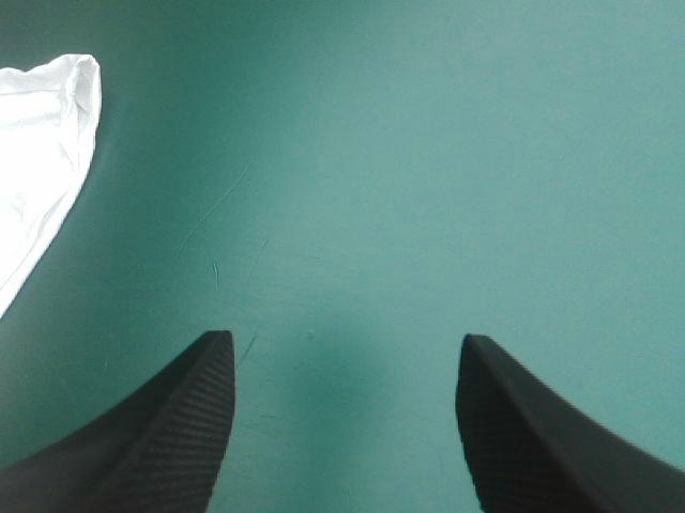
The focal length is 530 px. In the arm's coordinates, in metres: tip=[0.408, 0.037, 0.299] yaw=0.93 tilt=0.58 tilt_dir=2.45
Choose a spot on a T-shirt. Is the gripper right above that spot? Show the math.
T-shirt: at (37, 140)
Spot straight below the gripper: (328, 357)
Gap right in the picture ≈ -0.194 m
Gap up in the picture ≈ 0.136 m
Picture right, in the arm's axes = (cos(yaw), sin(yaw)) = (cos(0.93), sin(0.93)) = (0.598, 0.802)
Picture up, in the arm's axes = (-sin(yaw), cos(yaw)) = (-0.802, 0.598)
Move = gap right × picture right + gap up × picture up = -0.194 × (0.598, 0.802) + 0.136 × (-0.802, 0.598) = (-0.225, -0.074) m
Target = tip + move = (0.408, 0.037) + (-0.225, -0.074) = (0.183, -0.037) m
Distance to move = √((-0.225)² + (-0.074)²) = 0.237 m
Lined up (within 0.02 m)? 0.237 ≥ 0.02, so no
